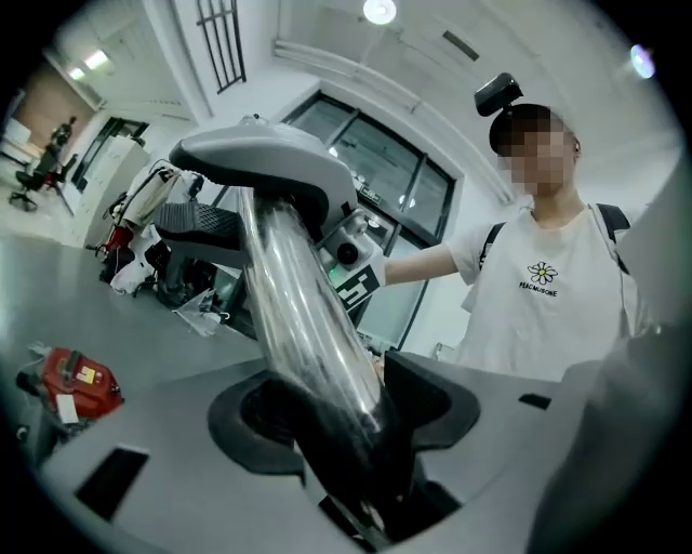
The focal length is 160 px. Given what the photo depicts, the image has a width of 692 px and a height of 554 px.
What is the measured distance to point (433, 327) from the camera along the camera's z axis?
102.95 inches

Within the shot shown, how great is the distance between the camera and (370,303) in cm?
261.2

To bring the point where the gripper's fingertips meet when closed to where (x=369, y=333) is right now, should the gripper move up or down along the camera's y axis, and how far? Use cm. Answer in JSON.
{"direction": "down", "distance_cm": 93.2}

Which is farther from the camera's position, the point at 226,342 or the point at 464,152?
the point at 464,152

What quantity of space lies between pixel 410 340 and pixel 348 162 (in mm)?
3345

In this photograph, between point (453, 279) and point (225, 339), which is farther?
point (453, 279)

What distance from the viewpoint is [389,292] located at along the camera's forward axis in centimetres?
271.0

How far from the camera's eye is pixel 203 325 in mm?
1589

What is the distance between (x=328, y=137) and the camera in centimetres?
256.3

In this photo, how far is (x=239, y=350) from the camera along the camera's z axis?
164.5 centimetres

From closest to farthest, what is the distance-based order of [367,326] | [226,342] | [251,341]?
[226,342]
[251,341]
[367,326]

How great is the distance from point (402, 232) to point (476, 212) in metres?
1.979

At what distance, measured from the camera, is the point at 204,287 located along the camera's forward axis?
2226mm

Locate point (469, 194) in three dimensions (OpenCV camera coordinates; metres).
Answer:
(2.772, -1.775, 2.895)

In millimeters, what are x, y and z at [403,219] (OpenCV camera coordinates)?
(1031, -961, 2678)

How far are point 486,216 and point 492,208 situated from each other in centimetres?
52.5

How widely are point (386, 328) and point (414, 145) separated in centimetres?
389.3

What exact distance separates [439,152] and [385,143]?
119.8 centimetres

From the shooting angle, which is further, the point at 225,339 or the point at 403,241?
the point at 403,241

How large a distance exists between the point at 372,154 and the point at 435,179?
1592 millimetres

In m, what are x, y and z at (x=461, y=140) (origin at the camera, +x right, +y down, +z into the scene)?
(2.486, -2.865, 2.457)

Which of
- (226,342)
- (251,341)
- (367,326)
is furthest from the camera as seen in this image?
(367,326)

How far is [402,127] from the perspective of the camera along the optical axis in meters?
2.635

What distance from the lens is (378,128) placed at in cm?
283.9

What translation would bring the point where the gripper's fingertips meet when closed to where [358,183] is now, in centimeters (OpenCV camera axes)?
(21.9, -153.1, 234.6)

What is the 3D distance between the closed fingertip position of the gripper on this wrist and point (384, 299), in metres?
2.681

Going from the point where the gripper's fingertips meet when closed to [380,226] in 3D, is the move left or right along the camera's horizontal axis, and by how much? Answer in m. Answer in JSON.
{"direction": "right", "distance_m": 0.588}
